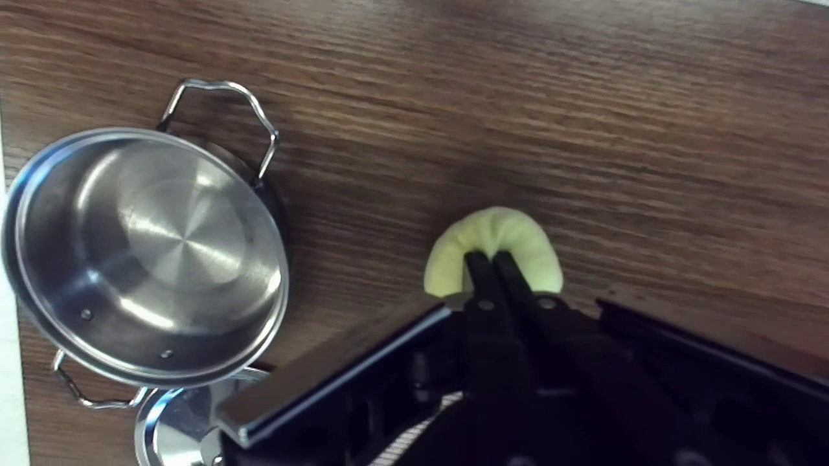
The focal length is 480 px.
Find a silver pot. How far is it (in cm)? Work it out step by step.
Location: (145, 261)
Endpoints: (105, 128), (225, 376)
Apparent size = sqrt((225 - 105)^2 + (376 - 128)^2) = 276 px
Actual size ≈ 9.9 cm
Distance = focal length * actual size / apparent size = 480 * 9.9 / 276 = 17.2 cm
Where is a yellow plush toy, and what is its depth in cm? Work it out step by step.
Location: (499, 228)
Endpoints: (430, 253), (553, 248)
Apparent size = sqrt((553 - 430)^2 + (253 - 248)^2) = 123 px
Actual size ≈ 4.3 cm
Distance = focal length * actual size / apparent size = 480 * 4.3 / 123 = 16.8 cm
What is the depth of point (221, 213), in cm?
18.0
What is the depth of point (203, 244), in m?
0.185
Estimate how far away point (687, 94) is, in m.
0.165
